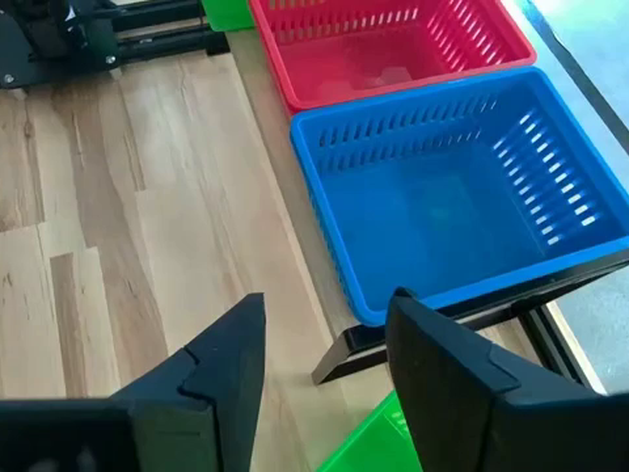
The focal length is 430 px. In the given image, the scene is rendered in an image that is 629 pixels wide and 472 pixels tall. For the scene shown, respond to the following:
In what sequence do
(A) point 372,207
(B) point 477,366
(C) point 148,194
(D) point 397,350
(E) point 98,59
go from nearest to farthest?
(B) point 477,366 < (D) point 397,350 < (A) point 372,207 < (C) point 148,194 < (E) point 98,59

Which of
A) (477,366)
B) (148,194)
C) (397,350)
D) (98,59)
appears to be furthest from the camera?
(98,59)

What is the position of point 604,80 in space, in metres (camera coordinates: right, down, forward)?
(1.225, -0.658, 1.854)

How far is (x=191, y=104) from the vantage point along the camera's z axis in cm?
48.2

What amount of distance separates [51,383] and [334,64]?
0.419m

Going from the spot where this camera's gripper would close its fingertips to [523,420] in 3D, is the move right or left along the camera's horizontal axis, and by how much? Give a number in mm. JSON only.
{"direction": "right", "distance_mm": 22}

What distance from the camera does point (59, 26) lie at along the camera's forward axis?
422mm

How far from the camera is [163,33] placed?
503 millimetres

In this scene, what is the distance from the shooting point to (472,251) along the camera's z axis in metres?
0.379

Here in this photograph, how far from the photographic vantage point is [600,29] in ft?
6.518

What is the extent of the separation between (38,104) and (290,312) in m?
0.367

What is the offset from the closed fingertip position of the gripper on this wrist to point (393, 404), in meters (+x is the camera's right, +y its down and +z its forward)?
(0.060, 0.119, 0.242)

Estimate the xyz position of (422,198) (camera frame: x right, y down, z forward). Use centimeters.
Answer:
(9.6, -3.3, 38.5)

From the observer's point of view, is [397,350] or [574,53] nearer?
[397,350]

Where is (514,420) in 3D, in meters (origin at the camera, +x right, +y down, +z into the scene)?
(0.027, 0.024, 0.058)

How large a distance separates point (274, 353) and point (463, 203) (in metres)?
0.216

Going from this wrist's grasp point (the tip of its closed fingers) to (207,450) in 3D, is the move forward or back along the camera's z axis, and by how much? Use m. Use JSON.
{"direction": "back", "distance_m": 0.056}

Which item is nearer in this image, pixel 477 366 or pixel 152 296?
pixel 477 366

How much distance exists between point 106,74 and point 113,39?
0.128 ft

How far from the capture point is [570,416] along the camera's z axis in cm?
4.8

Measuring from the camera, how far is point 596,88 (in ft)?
5.992

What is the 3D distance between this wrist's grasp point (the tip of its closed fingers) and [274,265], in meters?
0.308

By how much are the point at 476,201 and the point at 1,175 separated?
0.470 meters

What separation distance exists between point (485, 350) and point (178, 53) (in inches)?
21.04

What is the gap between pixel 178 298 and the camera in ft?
1.278

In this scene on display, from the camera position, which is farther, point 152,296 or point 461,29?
point 461,29

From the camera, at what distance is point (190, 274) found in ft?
1.312
